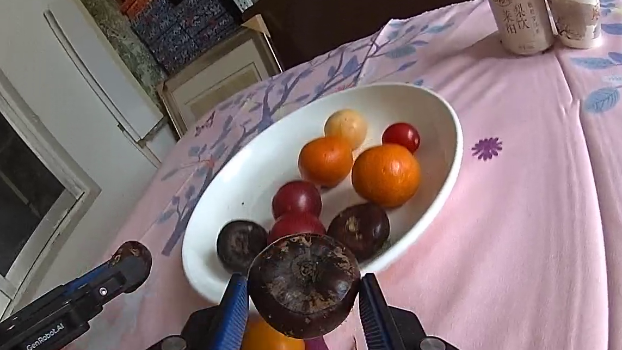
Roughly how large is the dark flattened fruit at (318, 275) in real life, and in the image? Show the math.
Real size ≈ 4.0 cm
Opposite edges: (260, 314), (352, 254)
Size in the image = √((352 − 260)² + (314 − 254)²) = 110 px
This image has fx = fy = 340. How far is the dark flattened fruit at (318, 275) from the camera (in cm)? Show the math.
Depth = focal length × real size ÷ size in the image = 340 × 4.0 ÷ 110 = 12.4 cm
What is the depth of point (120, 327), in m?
0.32
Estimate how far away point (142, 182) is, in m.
1.41
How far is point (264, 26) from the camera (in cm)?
111.2
